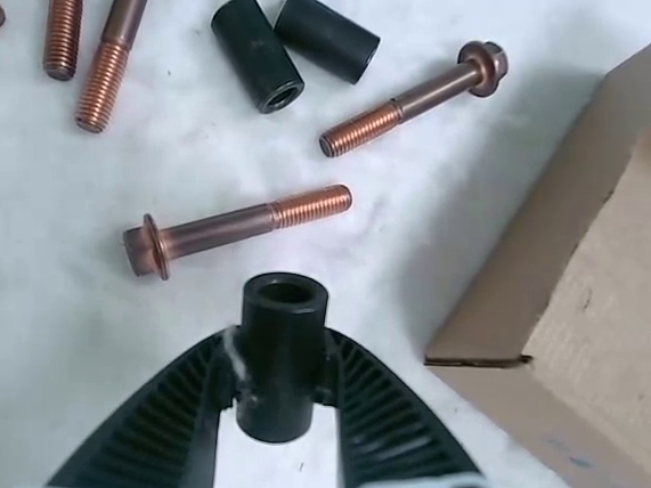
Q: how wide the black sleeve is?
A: Best guess: 0.9 inches.
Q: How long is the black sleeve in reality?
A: 1.6 inches, roughly.
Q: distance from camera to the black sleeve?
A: Its depth is about 4.3 inches.
